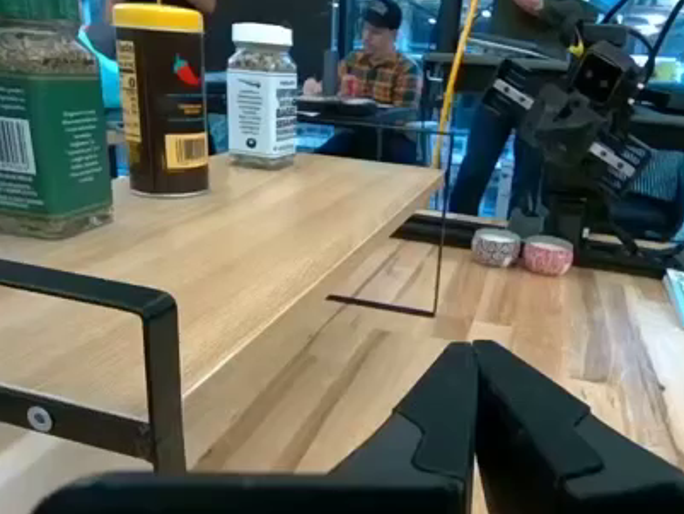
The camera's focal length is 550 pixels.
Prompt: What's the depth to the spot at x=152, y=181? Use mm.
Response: Its depth is about 352mm.

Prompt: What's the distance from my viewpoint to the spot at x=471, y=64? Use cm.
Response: 115.0cm, roughly.

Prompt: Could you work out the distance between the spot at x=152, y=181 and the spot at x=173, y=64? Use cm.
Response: They're about 7.1cm apart.

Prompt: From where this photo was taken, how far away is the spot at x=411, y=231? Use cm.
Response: Estimated at 80.0cm.

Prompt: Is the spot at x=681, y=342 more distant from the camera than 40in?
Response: No.

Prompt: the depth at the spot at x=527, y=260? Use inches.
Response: It's about 27.1in away.

